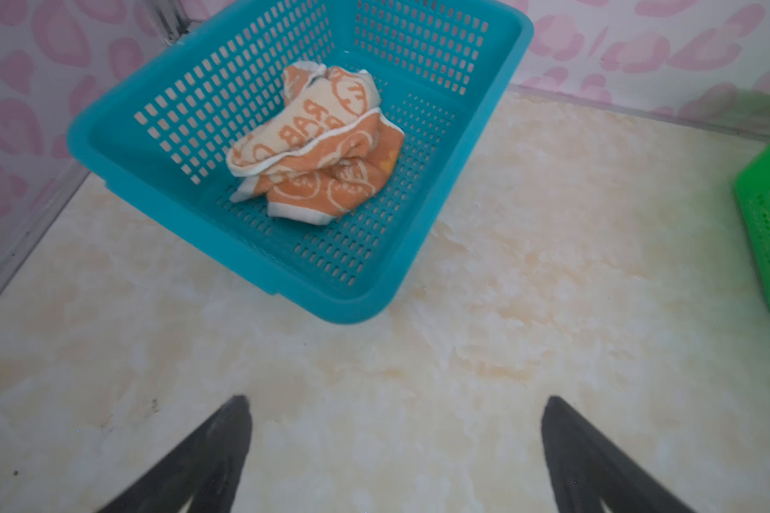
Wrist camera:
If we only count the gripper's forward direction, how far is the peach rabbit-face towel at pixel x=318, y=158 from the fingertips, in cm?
24.4 centimeters
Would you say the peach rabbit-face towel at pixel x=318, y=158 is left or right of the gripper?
left
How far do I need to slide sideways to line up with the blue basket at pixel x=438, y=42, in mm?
right 58 millimeters
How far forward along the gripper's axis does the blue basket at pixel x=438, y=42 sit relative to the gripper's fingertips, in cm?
36.4 centimeters
